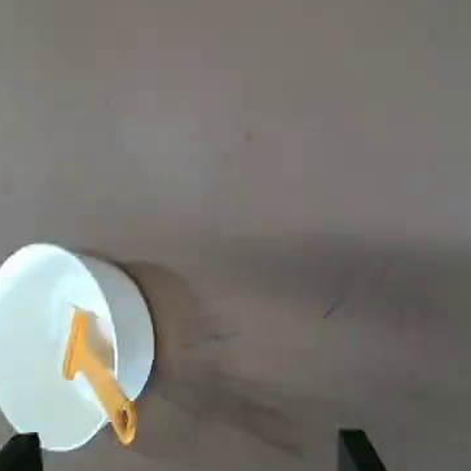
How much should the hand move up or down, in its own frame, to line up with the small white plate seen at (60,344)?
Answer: 2.3 cm down
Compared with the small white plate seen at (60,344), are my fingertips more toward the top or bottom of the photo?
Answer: bottom
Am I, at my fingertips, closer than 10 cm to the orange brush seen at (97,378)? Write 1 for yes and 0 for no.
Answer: 0
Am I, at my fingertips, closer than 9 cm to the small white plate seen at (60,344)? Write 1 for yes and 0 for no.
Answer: 0
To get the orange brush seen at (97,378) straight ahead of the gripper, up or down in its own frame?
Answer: down
